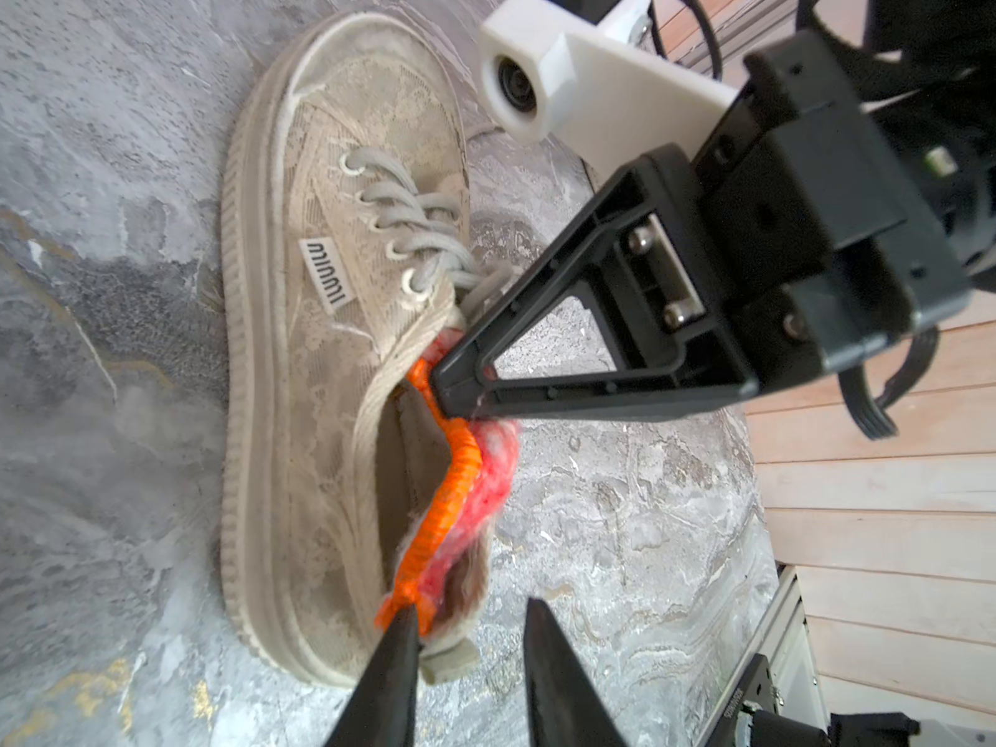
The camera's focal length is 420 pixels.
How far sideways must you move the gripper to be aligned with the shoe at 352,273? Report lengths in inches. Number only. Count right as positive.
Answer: -1.5
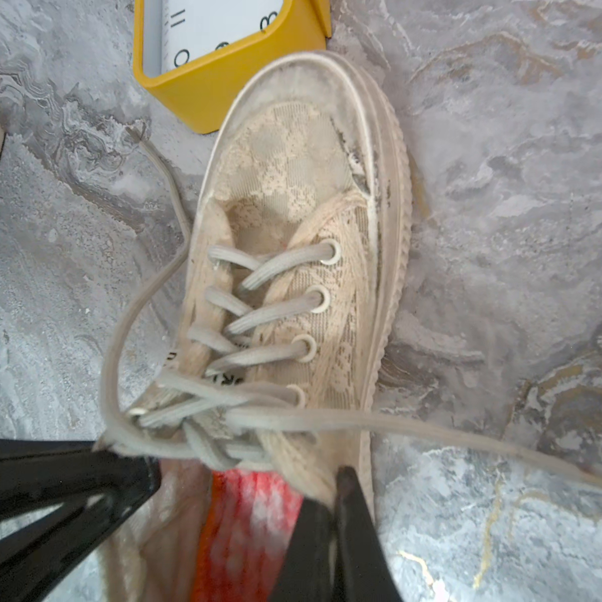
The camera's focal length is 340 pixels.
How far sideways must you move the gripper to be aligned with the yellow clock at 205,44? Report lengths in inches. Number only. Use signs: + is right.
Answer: -2.8
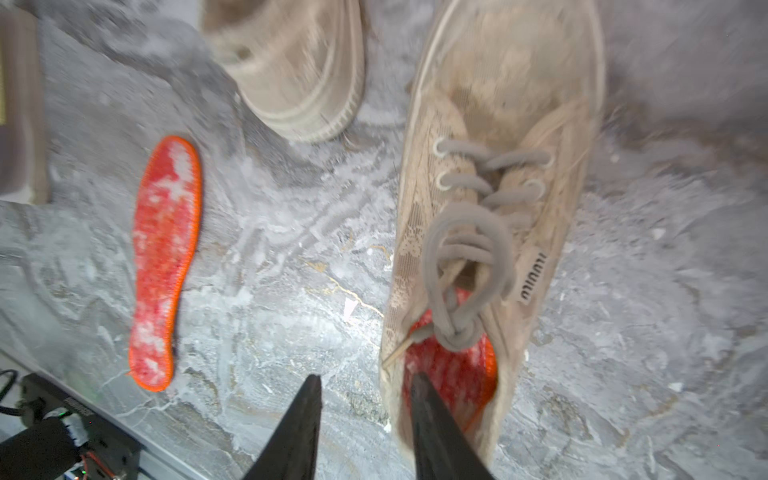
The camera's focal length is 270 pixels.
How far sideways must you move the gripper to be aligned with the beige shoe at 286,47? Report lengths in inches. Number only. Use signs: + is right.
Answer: -1.6
